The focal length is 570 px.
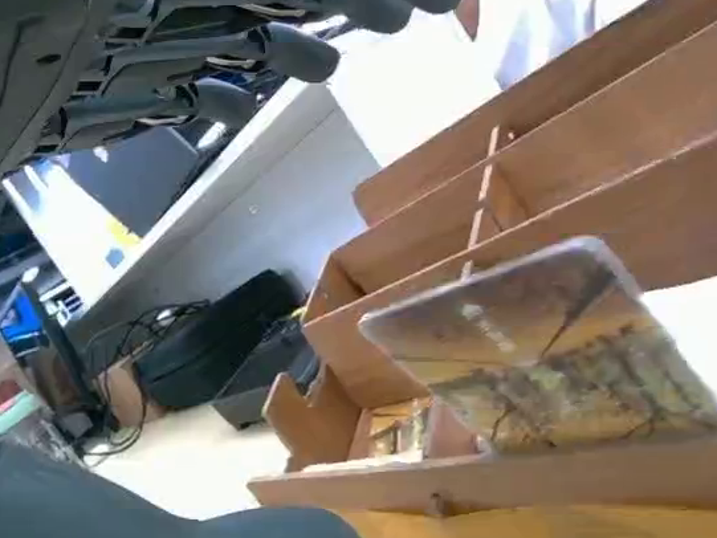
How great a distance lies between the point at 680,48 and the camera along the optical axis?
18.3 cm

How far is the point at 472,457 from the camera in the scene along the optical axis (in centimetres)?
14.3

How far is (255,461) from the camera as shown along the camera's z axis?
47.1 cm

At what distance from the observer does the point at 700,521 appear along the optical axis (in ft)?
0.37

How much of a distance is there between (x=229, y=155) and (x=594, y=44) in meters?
0.41

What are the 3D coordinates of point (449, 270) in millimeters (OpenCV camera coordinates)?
(33, 1, 209)

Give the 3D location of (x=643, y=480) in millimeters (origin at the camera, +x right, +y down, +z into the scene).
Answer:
(57, 43, 116)

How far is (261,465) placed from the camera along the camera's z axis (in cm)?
45.4

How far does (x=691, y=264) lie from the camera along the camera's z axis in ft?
0.56

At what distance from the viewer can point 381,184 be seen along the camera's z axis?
294 millimetres

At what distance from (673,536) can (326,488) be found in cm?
10.6

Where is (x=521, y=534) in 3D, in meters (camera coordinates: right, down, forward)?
(0.041, 0.067, 0.143)

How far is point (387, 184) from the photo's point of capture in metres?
0.29

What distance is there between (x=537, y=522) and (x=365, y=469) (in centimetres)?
5.5

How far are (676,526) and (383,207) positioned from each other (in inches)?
8.13

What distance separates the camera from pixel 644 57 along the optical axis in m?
0.21
